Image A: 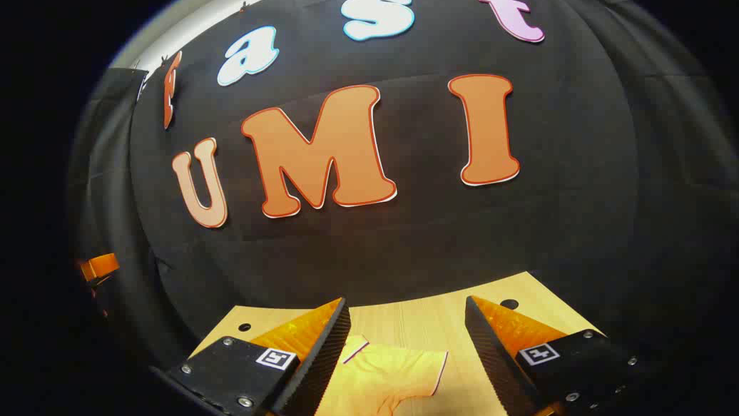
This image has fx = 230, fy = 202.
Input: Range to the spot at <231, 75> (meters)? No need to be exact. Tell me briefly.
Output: 0.50m.
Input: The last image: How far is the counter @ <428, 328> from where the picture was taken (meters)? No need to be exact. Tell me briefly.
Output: It's 0.50m away.
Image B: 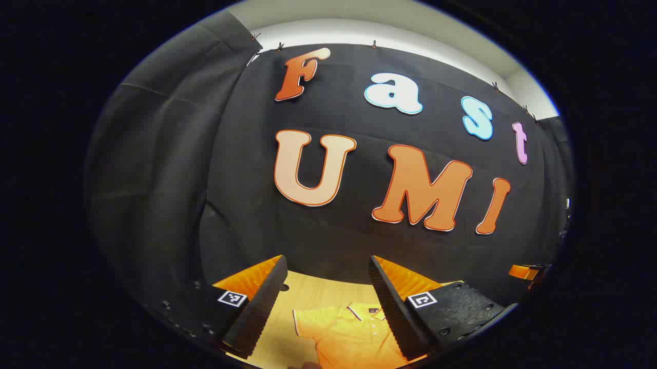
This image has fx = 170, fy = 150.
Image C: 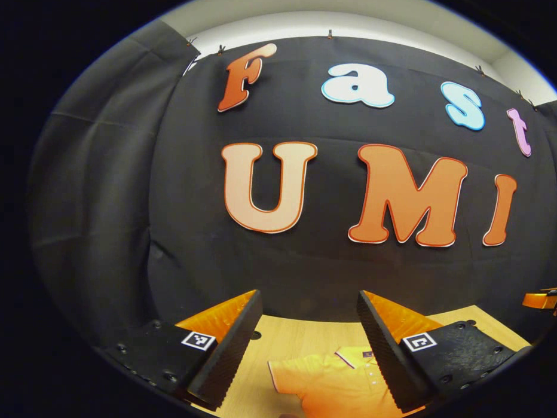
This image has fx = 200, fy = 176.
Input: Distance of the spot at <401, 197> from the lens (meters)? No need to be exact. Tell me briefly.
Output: 0.44m, roughly.
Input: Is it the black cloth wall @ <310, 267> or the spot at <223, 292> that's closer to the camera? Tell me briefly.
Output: That would be the black cloth wall @ <310, 267>.
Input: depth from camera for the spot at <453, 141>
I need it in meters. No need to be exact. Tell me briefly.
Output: Maybe 0.37m.
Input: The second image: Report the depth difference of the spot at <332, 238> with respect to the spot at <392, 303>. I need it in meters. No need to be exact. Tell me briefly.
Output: That's about 0.58m.
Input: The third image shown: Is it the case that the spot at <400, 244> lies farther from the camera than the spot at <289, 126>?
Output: nope
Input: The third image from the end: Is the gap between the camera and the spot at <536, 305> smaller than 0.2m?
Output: nope
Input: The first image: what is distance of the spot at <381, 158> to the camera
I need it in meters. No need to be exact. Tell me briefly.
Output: Close to 0.51m.
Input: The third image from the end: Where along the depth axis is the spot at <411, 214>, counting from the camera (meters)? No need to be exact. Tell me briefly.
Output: Its depth is about 0.54m.
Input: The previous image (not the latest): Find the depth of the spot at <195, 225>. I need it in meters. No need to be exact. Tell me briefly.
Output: Somewhere near 0.52m.
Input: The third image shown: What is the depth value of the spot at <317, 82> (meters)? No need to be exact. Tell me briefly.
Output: Approximately 0.51m.
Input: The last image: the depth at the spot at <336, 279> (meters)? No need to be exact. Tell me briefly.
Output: 0.56m, roughly.
